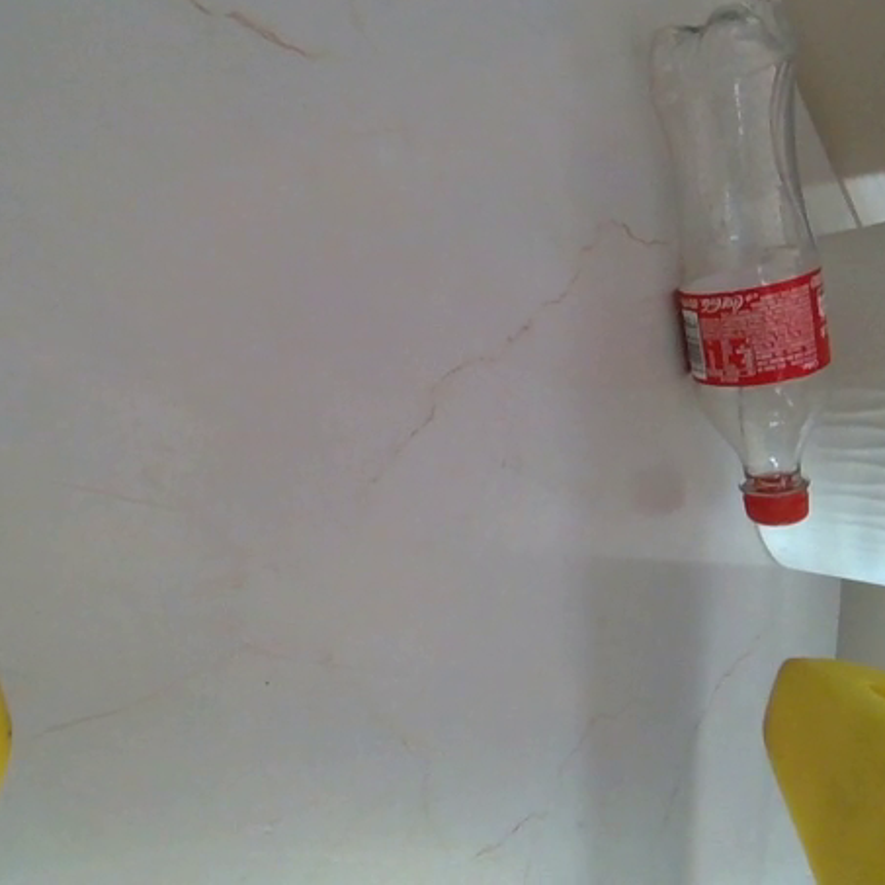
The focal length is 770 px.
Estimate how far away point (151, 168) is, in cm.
16.8
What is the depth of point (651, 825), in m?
0.355
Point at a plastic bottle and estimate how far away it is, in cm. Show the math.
Location: (751, 294)
Edges: (716, 10), (777, 524)
Size in the image = sqrt((777 - 716)^2 + (524 - 10)^2) = 518 px
True size: about 23.2 cm
Distance from the camera = focal length * true size / size in the image = 770 * 23.2 / 518 = 34.5 cm
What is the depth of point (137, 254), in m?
0.165
